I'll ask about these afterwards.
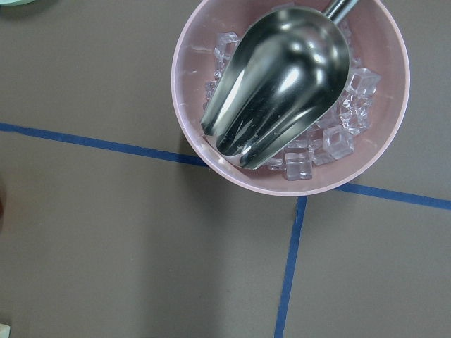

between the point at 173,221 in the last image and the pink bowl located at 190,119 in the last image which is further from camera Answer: The point at 173,221 in the last image
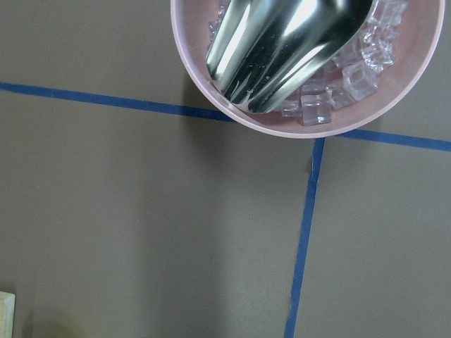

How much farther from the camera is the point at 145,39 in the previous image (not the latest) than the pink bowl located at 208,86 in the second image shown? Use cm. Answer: 11.9cm
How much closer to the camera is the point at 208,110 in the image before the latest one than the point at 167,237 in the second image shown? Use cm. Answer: 4.8cm
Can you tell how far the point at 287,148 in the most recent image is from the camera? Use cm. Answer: Approx. 34.0cm
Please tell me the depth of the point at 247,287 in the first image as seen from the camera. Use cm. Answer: Approx. 36.7cm
